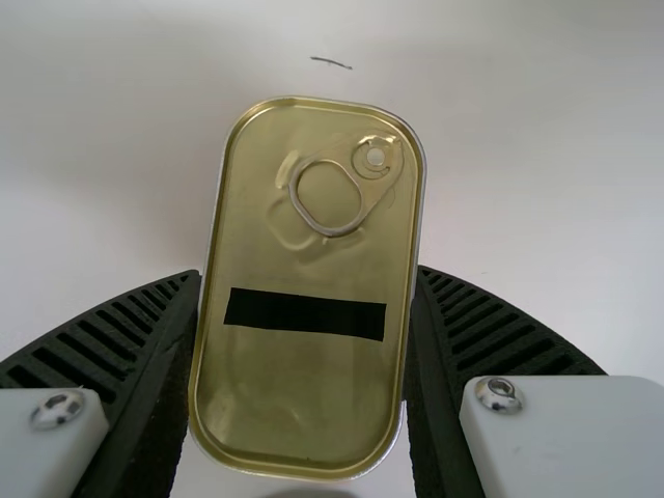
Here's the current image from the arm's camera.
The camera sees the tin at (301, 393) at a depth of 4 in.
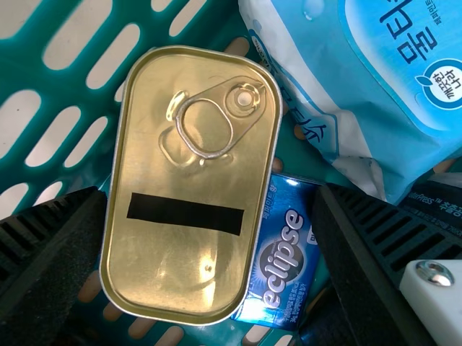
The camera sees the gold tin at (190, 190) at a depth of 4 in.
